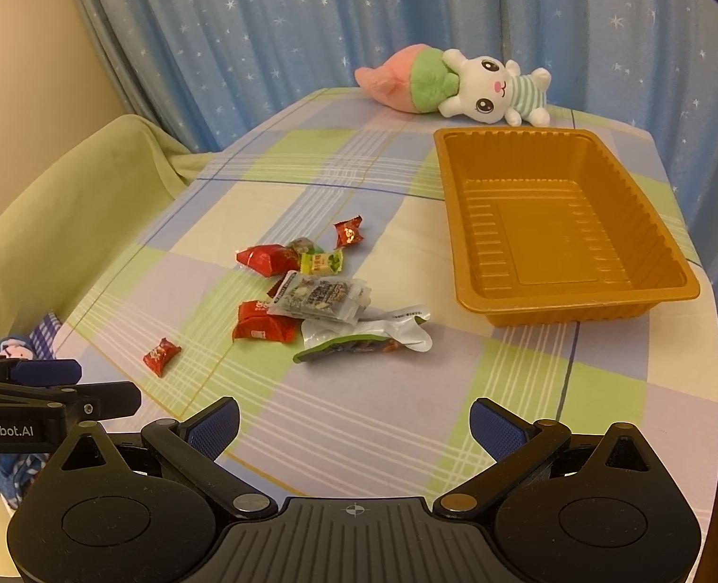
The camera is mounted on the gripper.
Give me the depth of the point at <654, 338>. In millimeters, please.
235 millimeters
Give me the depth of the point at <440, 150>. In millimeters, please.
359 millimeters
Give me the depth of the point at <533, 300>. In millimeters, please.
219 millimeters
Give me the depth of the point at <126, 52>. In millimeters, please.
935 millimeters
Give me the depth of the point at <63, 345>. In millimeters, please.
392 millimeters
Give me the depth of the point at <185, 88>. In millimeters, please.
1100 millimeters
